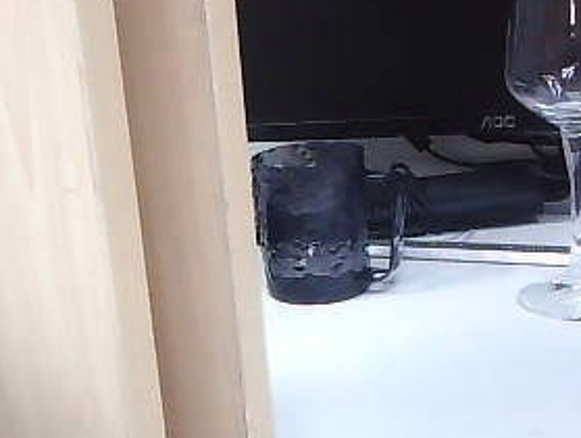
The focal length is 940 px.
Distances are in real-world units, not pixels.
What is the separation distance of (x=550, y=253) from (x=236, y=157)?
0.39 meters

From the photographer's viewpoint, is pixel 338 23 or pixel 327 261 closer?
pixel 327 261

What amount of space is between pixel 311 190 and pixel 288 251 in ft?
0.14

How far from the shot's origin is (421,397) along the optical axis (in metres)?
0.50

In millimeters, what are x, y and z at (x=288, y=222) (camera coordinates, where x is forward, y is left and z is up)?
(635, 1, -2)

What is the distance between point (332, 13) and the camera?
0.75 meters

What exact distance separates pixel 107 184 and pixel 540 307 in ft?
1.23

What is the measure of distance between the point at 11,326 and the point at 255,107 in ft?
1.61

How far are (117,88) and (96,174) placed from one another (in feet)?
0.09

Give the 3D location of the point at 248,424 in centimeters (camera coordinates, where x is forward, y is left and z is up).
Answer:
(35.6, 1.6, -7.7)

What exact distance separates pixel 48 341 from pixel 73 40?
0.10m

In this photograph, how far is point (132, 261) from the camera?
295 millimetres

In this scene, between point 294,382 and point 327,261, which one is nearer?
point 294,382

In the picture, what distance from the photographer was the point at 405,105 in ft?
2.44

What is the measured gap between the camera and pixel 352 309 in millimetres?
622

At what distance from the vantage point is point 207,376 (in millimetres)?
356

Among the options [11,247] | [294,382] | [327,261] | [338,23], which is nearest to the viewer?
[11,247]

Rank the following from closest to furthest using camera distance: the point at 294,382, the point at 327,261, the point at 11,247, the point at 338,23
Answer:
the point at 11,247, the point at 294,382, the point at 327,261, the point at 338,23

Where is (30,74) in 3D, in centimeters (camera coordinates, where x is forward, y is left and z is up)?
(28.8, 8.0, 4.5)

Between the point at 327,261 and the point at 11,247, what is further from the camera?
the point at 327,261

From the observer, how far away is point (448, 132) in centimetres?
73.8

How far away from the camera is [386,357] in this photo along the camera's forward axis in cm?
55.1

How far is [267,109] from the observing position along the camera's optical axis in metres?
0.79
